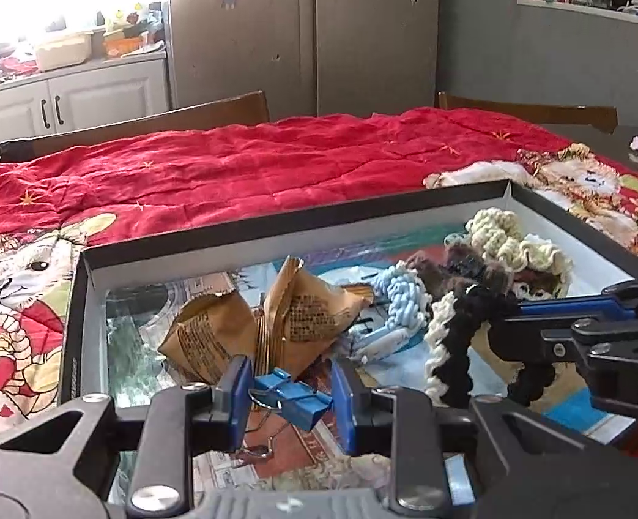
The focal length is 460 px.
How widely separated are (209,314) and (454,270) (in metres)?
0.131

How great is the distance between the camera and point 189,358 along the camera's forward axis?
0.628 ft

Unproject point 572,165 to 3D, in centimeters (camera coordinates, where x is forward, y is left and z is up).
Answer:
(49.5, -31.6, 11.5)

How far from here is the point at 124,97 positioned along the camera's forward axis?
1.512 meters

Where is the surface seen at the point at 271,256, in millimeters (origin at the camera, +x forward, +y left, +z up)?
(285, 30, 2)

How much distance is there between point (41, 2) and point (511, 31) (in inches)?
76.69

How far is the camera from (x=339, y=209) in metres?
0.295

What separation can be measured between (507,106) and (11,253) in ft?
2.859

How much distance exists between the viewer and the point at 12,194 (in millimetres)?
396

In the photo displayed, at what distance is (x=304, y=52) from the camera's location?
132.7 cm

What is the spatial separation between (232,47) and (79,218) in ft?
3.518

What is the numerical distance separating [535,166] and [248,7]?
42.14 inches

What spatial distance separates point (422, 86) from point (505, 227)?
1401mm

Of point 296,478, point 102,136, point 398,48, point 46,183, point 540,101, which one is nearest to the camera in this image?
point 296,478

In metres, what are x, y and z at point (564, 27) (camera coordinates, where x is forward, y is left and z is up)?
(1.013, -0.692, 0.639)

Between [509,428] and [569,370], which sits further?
[569,370]

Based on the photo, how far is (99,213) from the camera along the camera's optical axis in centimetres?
37.1

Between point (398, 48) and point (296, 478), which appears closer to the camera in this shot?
point (296, 478)

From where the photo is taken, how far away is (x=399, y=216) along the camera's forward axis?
1.027 feet

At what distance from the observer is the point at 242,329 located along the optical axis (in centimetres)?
19.1

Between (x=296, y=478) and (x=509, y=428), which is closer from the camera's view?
(x=509, y=428)

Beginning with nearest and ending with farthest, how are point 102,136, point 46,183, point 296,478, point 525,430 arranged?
point 525,430
point 296,478
point 46,183
point 102,136

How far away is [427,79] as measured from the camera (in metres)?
1.516
